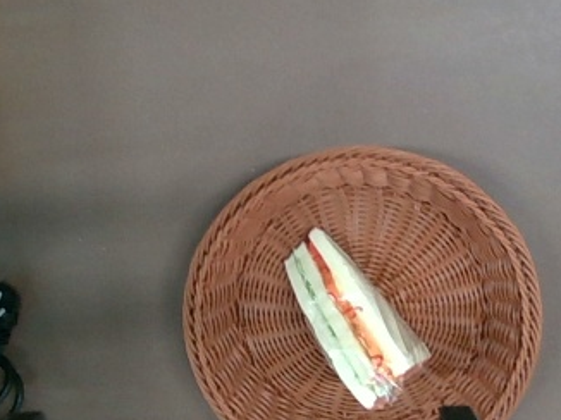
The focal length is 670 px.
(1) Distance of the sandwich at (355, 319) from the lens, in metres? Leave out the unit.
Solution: 0.508
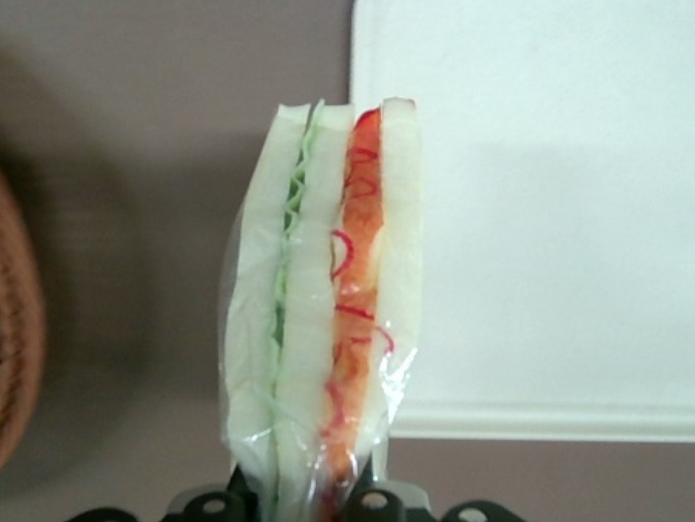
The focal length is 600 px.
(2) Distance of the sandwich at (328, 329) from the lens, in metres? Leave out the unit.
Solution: 0.146
